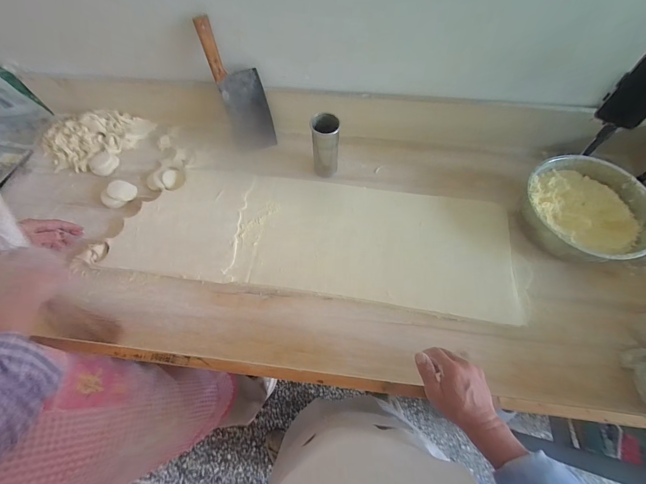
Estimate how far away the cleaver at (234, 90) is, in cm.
70.5
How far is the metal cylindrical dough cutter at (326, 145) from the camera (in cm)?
69.3
